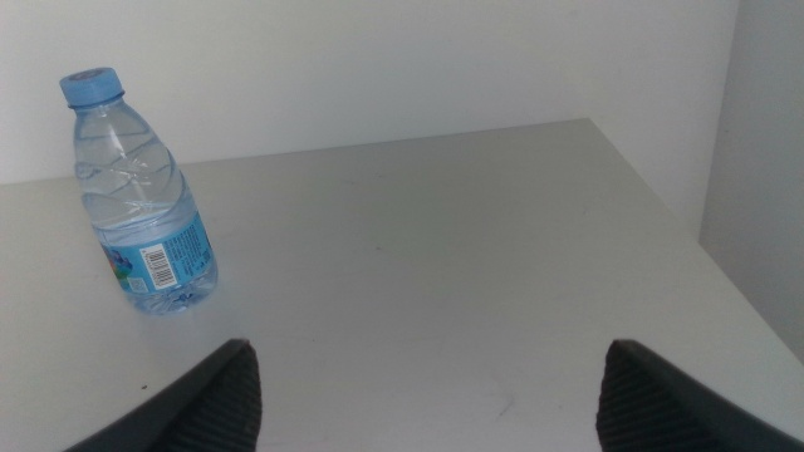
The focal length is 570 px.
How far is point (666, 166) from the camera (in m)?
0.659
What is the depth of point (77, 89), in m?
0.331
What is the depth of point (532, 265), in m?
0.406
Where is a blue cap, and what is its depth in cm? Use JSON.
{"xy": [91, 87], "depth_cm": 33.1}
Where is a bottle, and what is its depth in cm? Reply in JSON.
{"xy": [138, 196], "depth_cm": 35.6}
